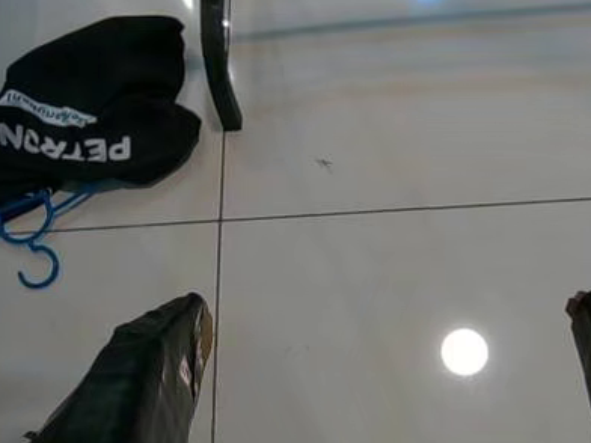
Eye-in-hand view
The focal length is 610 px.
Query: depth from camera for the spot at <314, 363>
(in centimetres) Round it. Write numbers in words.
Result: Seventy centimetres.
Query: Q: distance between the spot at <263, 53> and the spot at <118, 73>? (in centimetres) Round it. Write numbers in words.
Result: Twenty centimetres.
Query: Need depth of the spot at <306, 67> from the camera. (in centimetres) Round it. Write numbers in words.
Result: Eighty-four centimetres.
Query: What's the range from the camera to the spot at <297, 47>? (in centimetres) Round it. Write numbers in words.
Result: Eighty-five centimetres.
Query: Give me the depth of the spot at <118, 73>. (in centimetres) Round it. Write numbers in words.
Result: Eighty-one centimetres.
